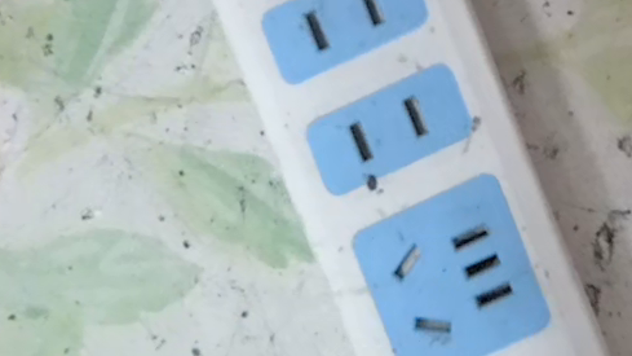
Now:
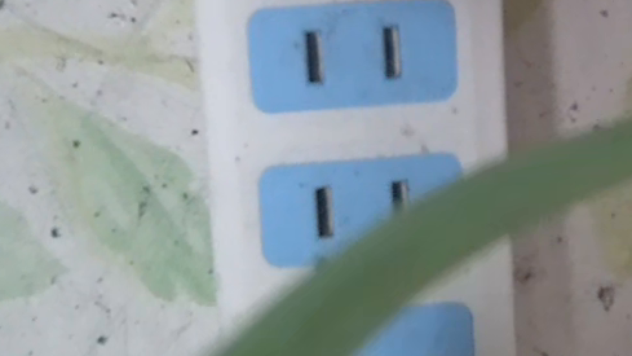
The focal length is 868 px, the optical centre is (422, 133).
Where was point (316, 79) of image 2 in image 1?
[323, 46]
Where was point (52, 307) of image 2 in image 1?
[201, 301]
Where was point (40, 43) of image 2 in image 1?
[134, 108]
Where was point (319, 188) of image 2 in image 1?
[352, 124]
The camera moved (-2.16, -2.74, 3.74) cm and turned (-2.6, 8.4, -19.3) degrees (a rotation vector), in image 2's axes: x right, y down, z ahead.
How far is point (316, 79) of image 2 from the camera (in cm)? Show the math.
In image 1: (323, 46)
Lens distortion: small
With the camera's turn undone = (323, 46) rotated by (2.6, -8.4, 19.3) degrees = (235, -47)
Parallax in y = -47 − 79 = -126 px
Pixels from centre = -47 − 133 = -180 px
Depth = (focal length × move down − pixels from centre × move ahead) ÷ parallax = (868 × (-2.74) − (-180) × 3.74) ÷ (-126) = (-2378.32 − (-673.2)) ÷ (-126) = -1705.12 ÷ (-126) = 13.5 cm
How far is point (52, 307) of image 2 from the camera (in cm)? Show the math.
In image 1: (201, 301)
Lens distortion: small, but non-square pixels can throw off triangulation
Estimated depth ≈ 16.9 cm
